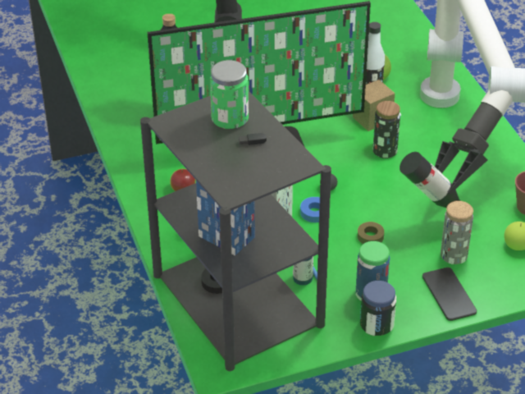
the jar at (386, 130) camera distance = 3.17 m
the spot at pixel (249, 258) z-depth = 2.66 m
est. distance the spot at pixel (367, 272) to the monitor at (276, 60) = 0.58 m
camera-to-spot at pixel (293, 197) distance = 3.14 m
